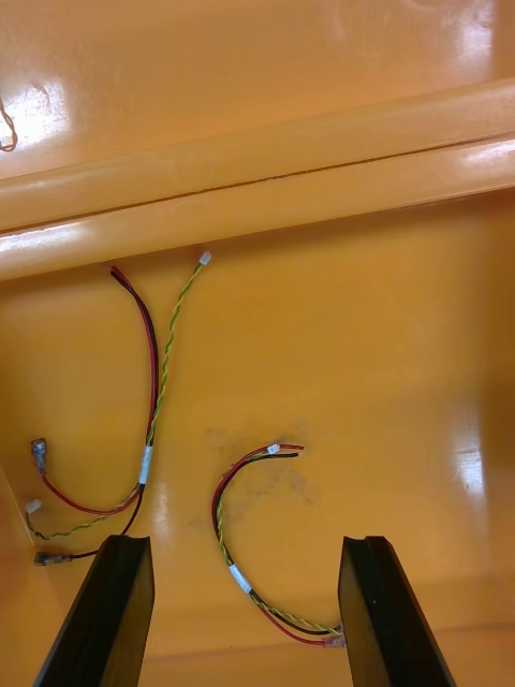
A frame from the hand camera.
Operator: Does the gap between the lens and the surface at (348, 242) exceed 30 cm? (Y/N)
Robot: N
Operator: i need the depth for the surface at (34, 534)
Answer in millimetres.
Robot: 256 mm, roughly.
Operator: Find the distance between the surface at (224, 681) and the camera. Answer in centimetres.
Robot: Looks like 27.0 cm.
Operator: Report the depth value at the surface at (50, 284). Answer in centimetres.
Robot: Maybe 21.0 cm.
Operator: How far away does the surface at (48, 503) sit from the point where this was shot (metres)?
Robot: Close to 0.249 m.
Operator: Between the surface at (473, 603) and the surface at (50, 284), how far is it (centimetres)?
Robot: That's roughly 31.5 cm.
